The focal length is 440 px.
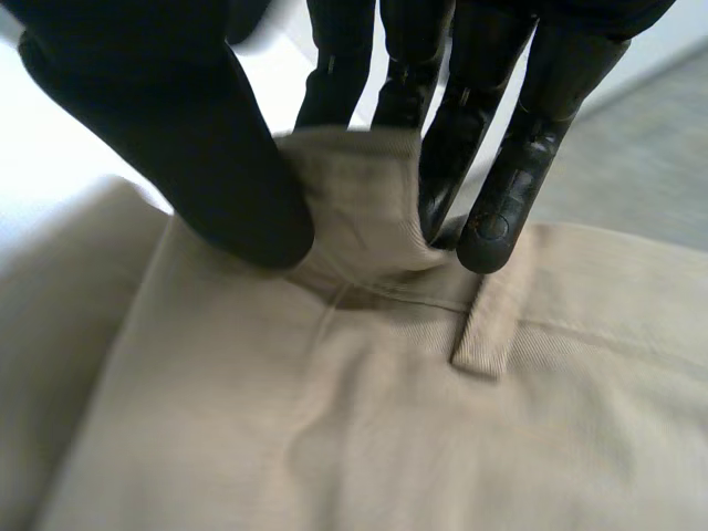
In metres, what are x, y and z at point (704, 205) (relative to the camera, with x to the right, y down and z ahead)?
(0.505, -0.081, 0.616)

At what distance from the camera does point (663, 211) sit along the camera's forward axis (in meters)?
0.645

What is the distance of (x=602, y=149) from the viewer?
748 mm

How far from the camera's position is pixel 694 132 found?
2.191 feet

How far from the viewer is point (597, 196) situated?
28.27 inches

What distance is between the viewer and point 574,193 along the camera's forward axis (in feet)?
2.444

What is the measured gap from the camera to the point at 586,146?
77.1 centimetres

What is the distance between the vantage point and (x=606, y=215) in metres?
0.695

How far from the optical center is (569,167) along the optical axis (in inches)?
30.46

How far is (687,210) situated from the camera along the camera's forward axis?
626 millimetres

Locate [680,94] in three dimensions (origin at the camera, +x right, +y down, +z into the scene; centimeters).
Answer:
(54.1, -27.4, 70.6)

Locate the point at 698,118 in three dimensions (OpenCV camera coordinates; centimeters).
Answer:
(54.4, -22.3, 67.4)
